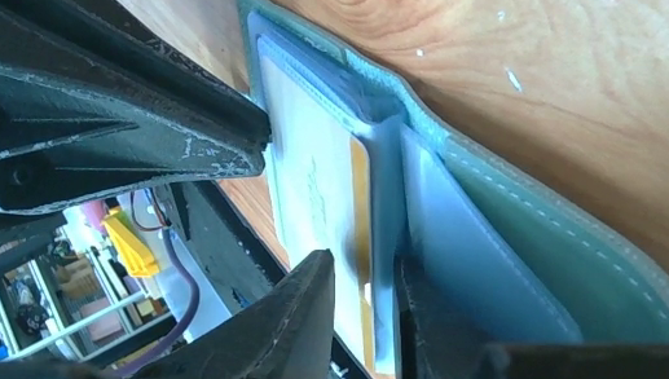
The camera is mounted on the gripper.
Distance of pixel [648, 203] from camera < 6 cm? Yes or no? no
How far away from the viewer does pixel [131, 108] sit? 14.7 cm
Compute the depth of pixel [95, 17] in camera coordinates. 15.2 cm
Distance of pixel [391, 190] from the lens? 12.6 cm
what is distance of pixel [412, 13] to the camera 10.9 cm
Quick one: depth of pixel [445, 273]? 12.3 cm
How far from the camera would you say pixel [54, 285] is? 478.7 cm
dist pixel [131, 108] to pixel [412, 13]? 7.8 cm
